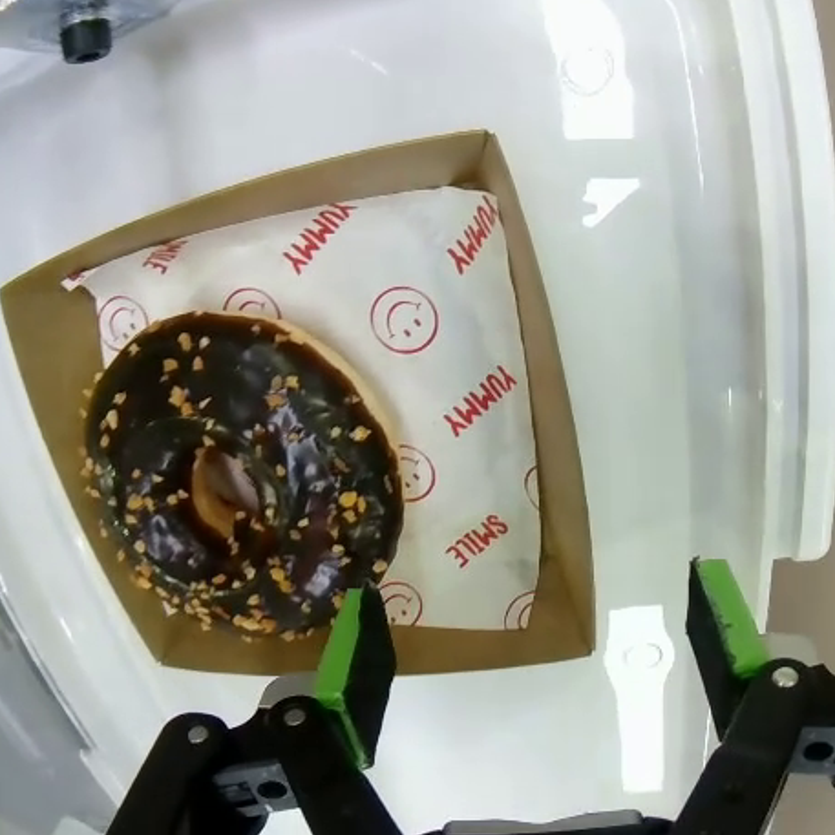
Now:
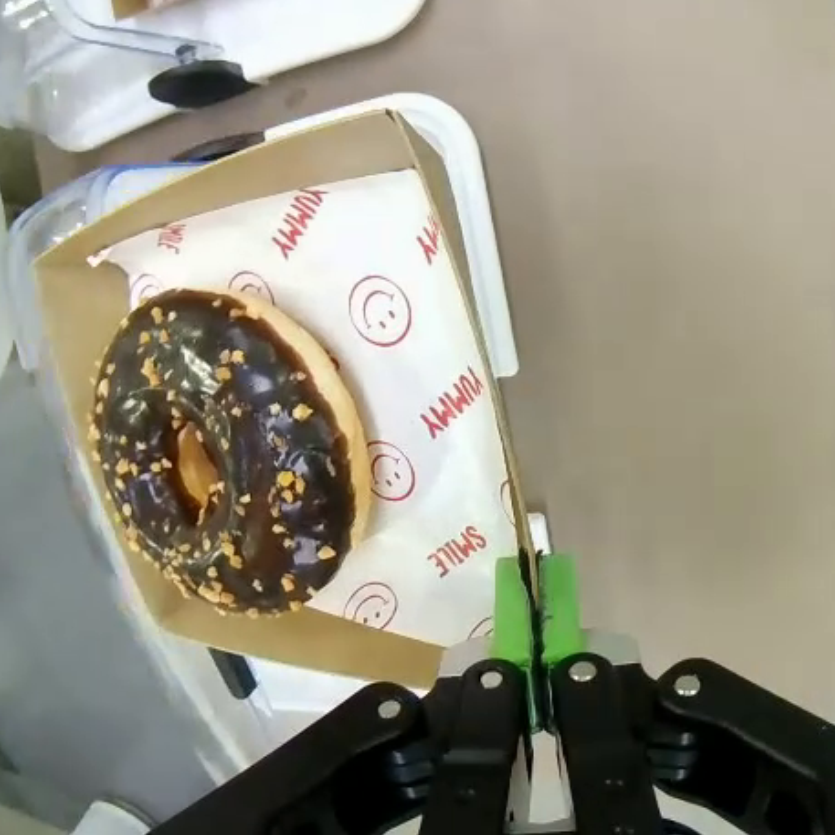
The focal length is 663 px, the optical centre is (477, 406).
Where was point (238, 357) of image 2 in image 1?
moved
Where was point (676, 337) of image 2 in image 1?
out of view
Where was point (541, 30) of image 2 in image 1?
out of view
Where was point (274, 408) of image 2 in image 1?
moved
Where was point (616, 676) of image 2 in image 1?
on the gripper
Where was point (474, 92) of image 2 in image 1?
out of view
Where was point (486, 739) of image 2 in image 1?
on the gripper
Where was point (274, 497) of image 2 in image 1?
moved
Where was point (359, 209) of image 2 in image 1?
moved
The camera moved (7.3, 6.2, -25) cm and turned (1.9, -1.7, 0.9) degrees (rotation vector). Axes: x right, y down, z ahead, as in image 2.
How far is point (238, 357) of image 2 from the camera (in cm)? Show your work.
Match in image 1: it moved, so can't triangulate
Depth by eye ≈ 14.3 cm
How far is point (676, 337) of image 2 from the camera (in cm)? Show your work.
Match in image 1: out of view, so can't triangulate
Depth by eye ≈ 40.9 cm
